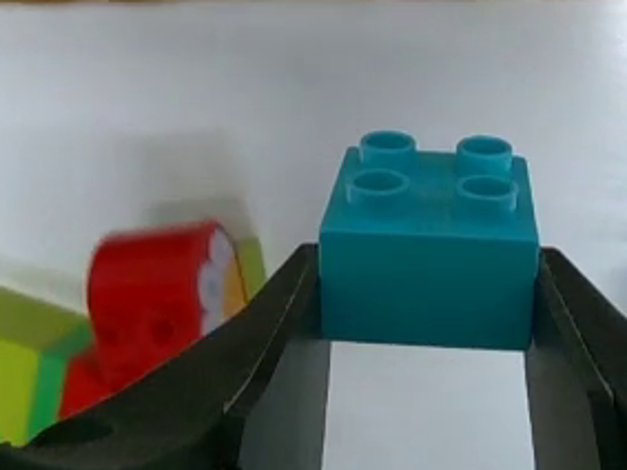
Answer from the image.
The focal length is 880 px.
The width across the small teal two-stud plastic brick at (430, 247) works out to 3.2 centimeters.
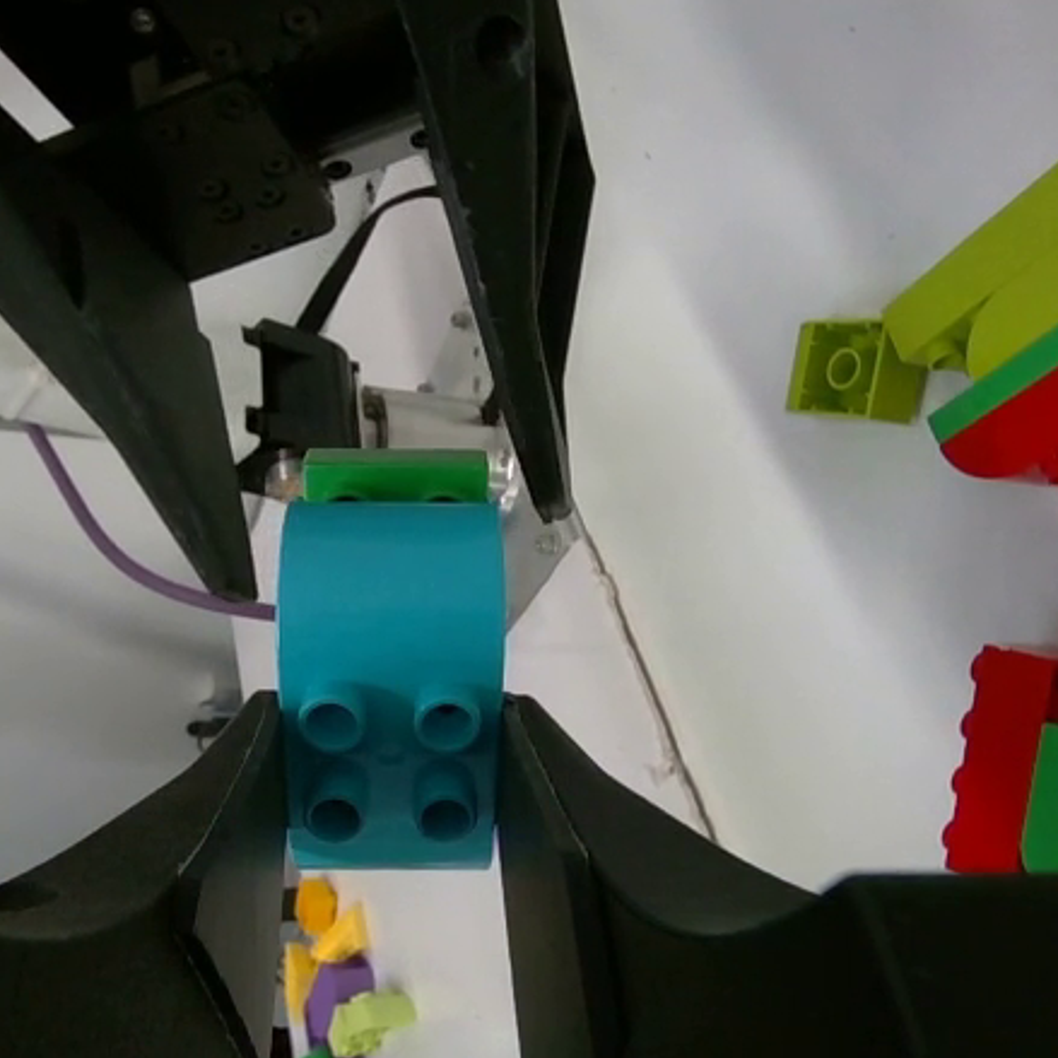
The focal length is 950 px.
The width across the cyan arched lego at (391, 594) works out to 3.1 centimeters.
